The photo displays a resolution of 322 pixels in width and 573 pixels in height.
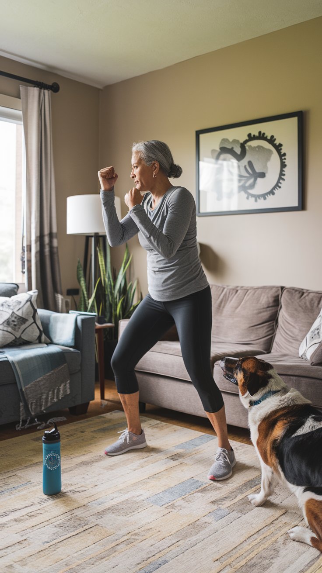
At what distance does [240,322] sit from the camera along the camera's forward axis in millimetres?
3395

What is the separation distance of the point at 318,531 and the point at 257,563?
8.5 inches

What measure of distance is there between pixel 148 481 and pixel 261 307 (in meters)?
1.53

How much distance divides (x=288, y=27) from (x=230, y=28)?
39cm

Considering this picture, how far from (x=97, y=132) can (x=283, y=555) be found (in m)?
4.00

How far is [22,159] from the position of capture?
411 cm

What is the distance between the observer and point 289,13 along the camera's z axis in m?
3.23

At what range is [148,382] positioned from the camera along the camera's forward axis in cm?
319

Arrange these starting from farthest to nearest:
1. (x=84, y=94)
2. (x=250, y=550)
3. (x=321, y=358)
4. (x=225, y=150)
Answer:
(x=84, y=94)
(x=225, y=150)
(x=321, y=358)
(x=250, y=550)

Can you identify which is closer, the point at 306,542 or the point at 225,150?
the point at 306,542

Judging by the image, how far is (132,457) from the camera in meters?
2.48

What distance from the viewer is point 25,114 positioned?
157 inches

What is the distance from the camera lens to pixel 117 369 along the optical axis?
95.7 inches

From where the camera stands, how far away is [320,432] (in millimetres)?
1655

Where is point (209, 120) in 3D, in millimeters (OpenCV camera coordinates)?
(376, -1291, 3910)

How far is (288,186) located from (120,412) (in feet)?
6.27

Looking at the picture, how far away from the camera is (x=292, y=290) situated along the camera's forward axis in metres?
3.28

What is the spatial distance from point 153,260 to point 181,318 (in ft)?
1.00

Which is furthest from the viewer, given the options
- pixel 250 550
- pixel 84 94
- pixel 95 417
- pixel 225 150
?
pixel 84 94

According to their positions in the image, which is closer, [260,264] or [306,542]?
[306,542]

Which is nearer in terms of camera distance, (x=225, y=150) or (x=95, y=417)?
(x=95, y=417)

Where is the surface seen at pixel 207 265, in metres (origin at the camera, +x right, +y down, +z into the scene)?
(0.36, -0.16, 3.97)

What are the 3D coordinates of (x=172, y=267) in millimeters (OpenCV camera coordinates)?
(50, -88, 2262)
